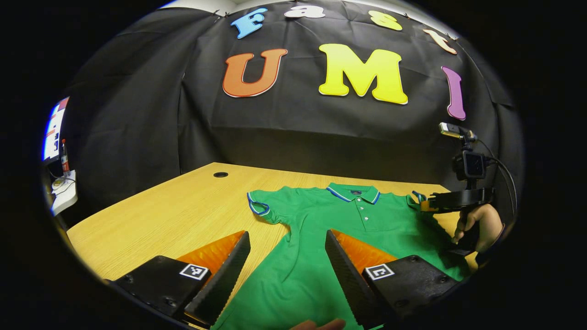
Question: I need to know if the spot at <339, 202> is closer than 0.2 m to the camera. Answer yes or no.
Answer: No

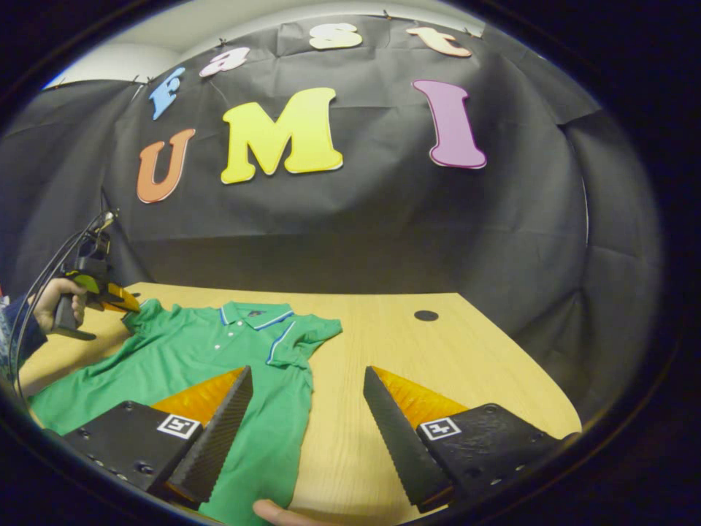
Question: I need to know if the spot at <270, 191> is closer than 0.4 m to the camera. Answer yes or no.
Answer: No

